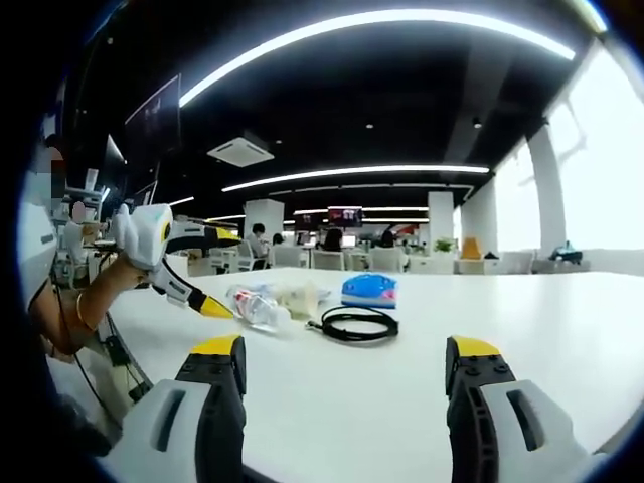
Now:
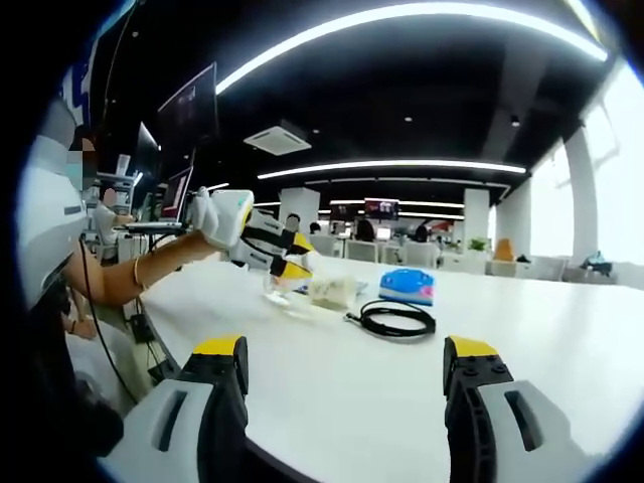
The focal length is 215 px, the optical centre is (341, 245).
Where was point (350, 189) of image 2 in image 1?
[314, 199]
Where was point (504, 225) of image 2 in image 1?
[470, 225]
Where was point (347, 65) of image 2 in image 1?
[310, 74]
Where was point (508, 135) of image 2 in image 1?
[470, 137]
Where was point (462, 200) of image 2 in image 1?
[426, 203]
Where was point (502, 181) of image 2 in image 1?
[465, 182]
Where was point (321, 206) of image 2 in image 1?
[285, 217]
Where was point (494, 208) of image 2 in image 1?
[458, 209]
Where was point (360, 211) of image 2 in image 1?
[325, 220]
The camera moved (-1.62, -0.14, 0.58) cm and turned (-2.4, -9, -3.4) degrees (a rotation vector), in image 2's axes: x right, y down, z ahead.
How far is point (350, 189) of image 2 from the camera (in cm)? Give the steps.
Same point in image 1: (314, 199)
Lens distortion: small
Corrected for the turn = (314, 199) rotated by (2.4, 9, 3.4) degrees = (351, 189)
Shift in x = 351 - 350 = 1 px, too small to triangulate
Estimated depth ~ 549.4 cm
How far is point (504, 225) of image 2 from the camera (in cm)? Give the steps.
Same point in image 1: (470, 225)
Lens distortion: too large to triangulate
Estimated depth ~ 454.9 cm
